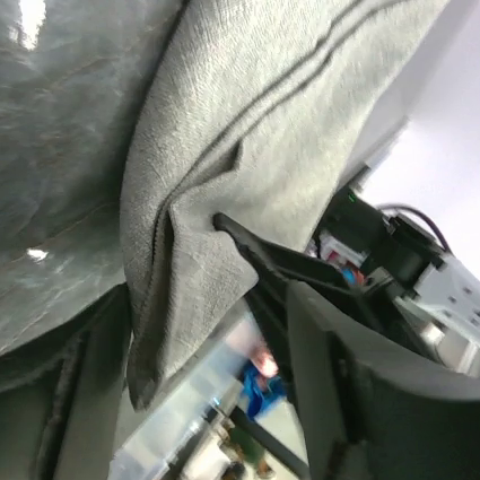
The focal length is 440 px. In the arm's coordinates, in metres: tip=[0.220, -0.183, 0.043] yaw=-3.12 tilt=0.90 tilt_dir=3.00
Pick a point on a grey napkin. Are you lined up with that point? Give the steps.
Grey napkin: pixel (284, 52)
Spot straight below the gripper: (194, 278)
Gap right in the image ≈ 0.092 m
Gap up in the image ≈ 0.025 m
Image right, in the arm's axes = (cos(yaw), sin(yaw)) = (cos(-3.12), sin(-3.12)) = (-1.000, -0.022)
Image up, in the arm's axes = (-sin(yaw), cos(yaw)) = (0.022, -1.000)
Move = gap right × image right + gap up × image up = 0.092 × (-1.000, -0.022) + 0.025 × (0.022, -1.000) = (-0.091, -0.027) m
Goal = tip + move = (0.220, -0.183) + (-0.091, -0.027) = (0.129, -0.210) m
Distance to move = √((-0.091)² + (-0.027)²) = 0.095 m
Lined up (within 0.02 m)? 0.095 ≥ 0.02, so no
